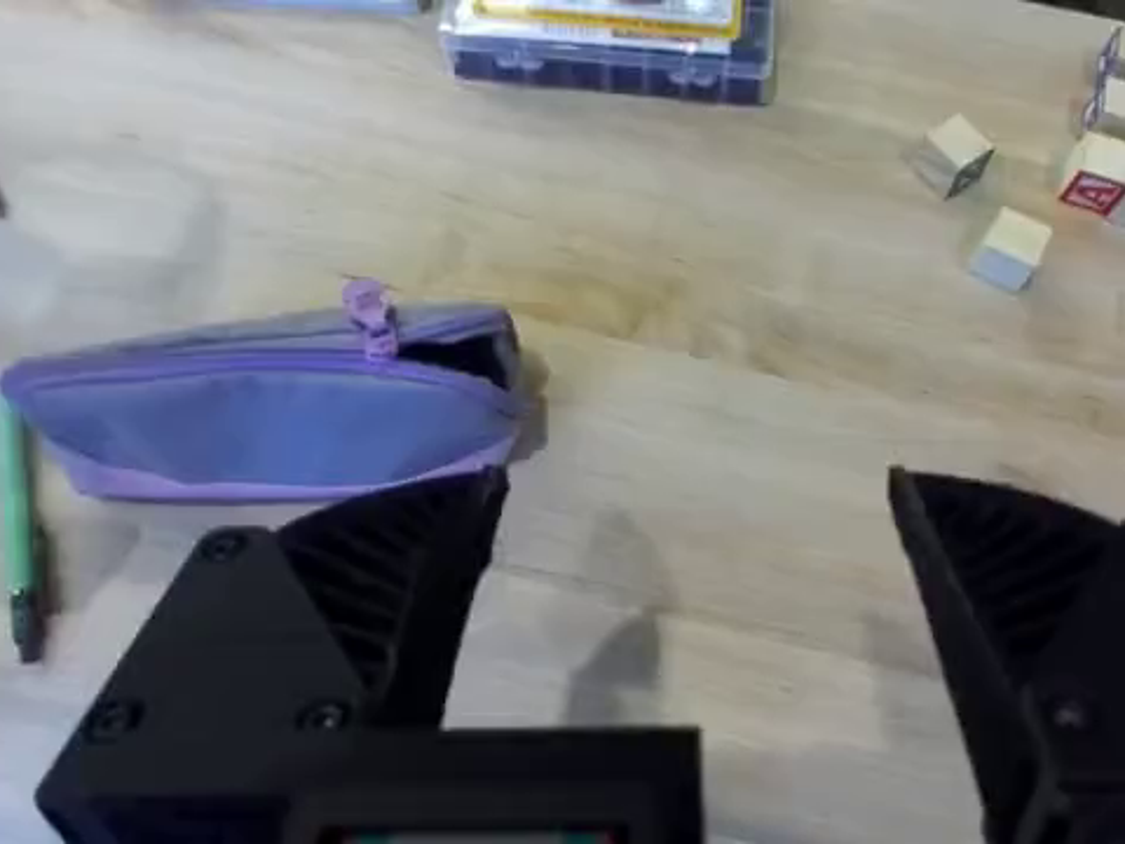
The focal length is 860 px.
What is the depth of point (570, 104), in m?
0.527
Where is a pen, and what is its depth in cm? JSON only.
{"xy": [17, 528], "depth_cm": 40.6}
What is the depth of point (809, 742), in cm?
39.7
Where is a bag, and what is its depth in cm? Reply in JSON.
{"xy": [258, 423], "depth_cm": 37.2}
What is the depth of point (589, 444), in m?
0.446
